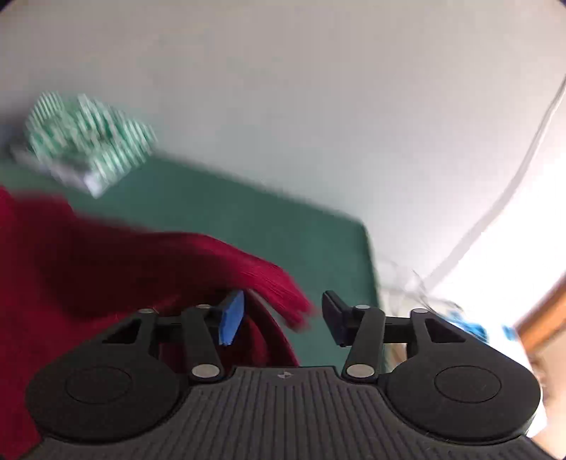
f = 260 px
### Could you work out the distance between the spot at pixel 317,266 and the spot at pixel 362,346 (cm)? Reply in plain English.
Going straight from the spot at pixel 317,266 to the spot at pixel 362,346 covers 36.2 cm.

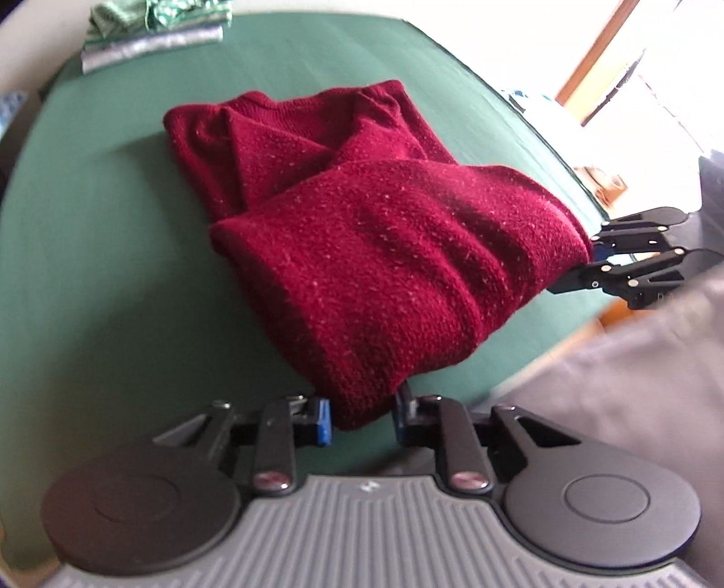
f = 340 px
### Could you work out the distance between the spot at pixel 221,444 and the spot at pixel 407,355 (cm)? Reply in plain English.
Going straight from the spot at pixel 221,444 to the spot at pixel 407,355 covers 7.0 cm.

